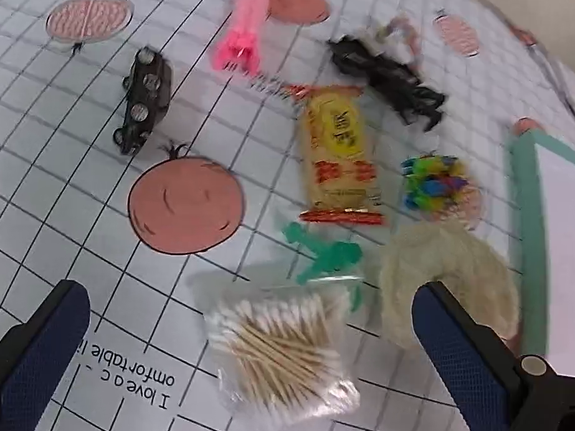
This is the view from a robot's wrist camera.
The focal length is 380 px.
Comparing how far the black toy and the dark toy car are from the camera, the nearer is the dark toy car.
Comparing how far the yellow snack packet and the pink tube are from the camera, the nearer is the yellow snack packet.
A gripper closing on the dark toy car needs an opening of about 0.030 m.
